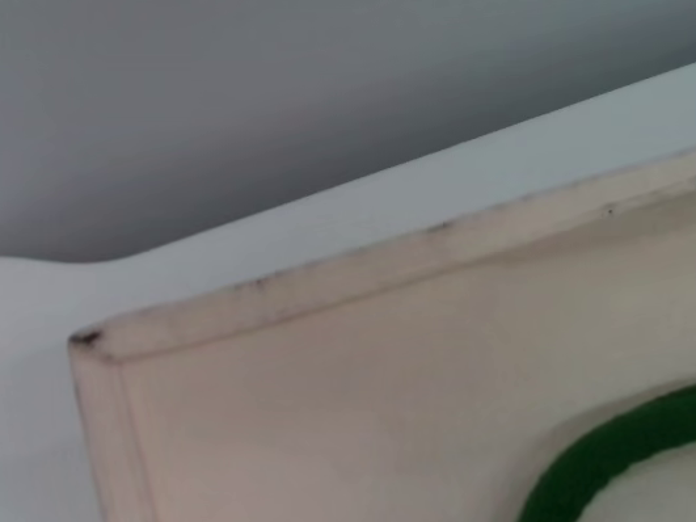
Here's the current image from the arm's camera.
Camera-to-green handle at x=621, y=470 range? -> About 24.2 cm
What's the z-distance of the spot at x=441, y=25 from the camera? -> About 31.0 cm
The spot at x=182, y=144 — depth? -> About 29.8 cm
